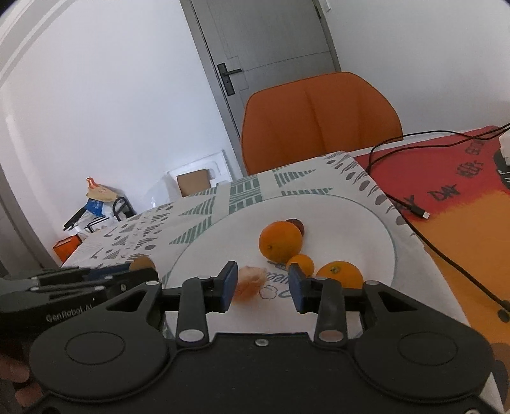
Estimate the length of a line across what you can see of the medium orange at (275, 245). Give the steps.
Real size ≈ 4.2 cm
Edge pixels: (263, 255), (297, 228)
Size in pixels = sqrt((297 - 263)^2 + (255 - 228)^2) = 43 px
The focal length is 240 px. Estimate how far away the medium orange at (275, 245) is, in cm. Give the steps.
Distance from the camera = focal length * real size / size in pixels = 240 * 4.2 / 43 = 23.4 cm
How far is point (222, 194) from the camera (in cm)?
43.9
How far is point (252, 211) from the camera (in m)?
0.28
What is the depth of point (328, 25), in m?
1.18
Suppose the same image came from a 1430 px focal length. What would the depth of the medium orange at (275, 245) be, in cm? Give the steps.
Distance from the camera = focal length * real size / size in pixels = 1430 * 4.2 / 43 = 139.7 cm
